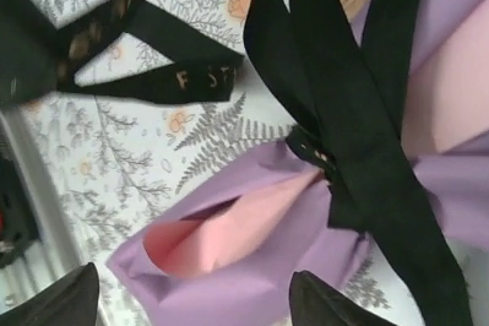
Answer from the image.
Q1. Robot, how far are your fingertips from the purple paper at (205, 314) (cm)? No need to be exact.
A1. 11 cm

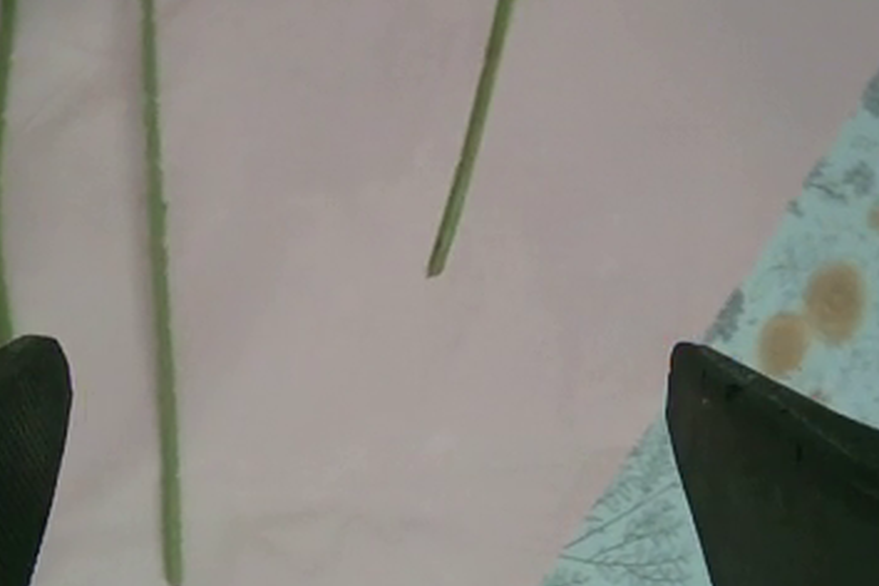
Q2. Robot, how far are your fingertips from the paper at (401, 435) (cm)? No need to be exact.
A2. 23 cm

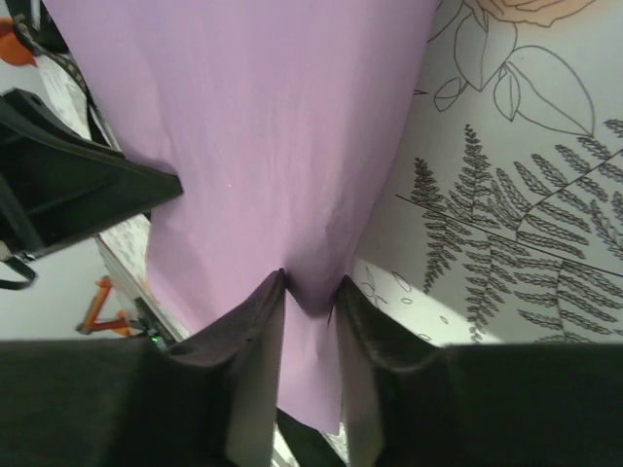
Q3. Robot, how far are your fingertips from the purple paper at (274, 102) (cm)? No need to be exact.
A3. 7 cm

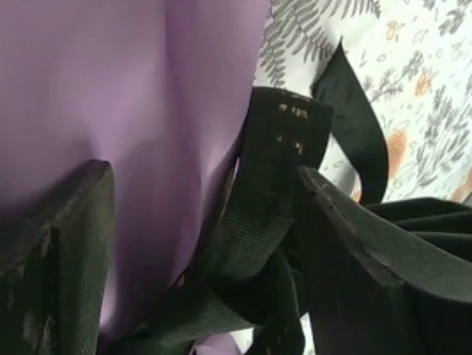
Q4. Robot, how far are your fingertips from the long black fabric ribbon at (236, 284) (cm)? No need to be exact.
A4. 4 cm

